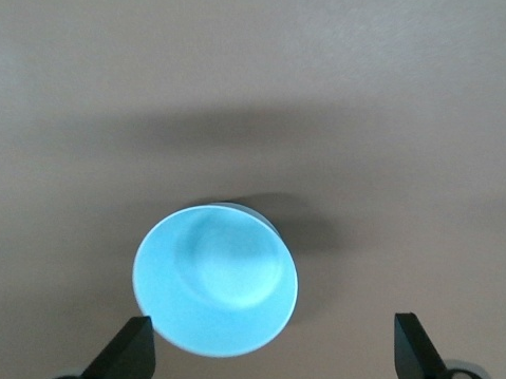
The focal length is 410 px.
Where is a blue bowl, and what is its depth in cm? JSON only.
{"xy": [216, 284], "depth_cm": 35.0}
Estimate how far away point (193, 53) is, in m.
0.304
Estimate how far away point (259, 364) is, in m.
0.371
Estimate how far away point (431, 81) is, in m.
0.303
